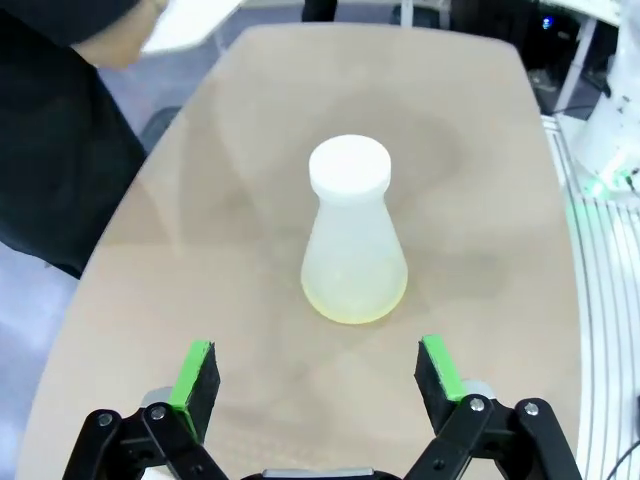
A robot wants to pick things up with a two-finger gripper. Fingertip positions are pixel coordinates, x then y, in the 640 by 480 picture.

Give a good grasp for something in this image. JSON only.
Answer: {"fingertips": [[298, 207], [405, 205]]}

